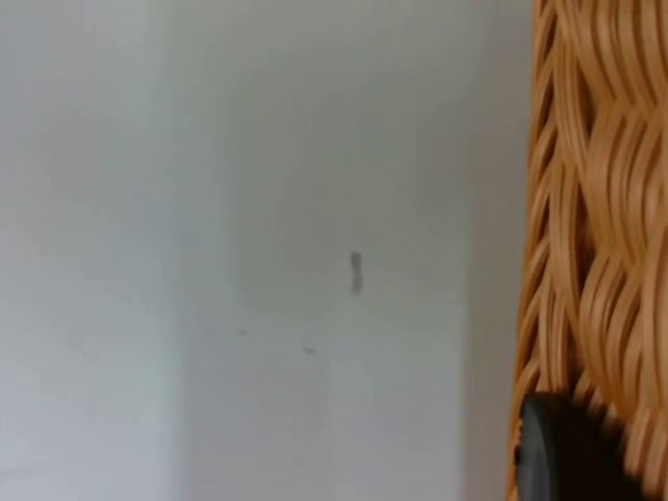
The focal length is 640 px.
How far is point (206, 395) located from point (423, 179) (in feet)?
0.292

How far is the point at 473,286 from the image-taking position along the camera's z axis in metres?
0.204

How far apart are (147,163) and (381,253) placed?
0.070 m

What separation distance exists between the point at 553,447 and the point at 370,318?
0.087 m

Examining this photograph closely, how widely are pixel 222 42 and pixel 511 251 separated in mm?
109

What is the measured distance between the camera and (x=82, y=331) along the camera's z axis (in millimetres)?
169

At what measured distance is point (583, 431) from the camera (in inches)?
4.64

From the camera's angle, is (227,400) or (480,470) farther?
(480,470)

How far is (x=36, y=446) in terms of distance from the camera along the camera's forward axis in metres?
0.171

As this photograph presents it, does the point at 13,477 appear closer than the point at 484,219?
Yes

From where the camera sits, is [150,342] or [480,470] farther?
[480,470]

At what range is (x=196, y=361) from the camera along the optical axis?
18.0 cm

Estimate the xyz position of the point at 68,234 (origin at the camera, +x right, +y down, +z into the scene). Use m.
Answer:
(-0.068, -0.007, 0.163)

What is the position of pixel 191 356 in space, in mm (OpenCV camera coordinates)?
(-41, 26, 179)

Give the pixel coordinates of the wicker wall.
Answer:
(600, 209)

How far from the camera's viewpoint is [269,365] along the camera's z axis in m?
0.187

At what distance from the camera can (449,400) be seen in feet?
0.686

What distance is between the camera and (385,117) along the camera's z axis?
18.2 cm
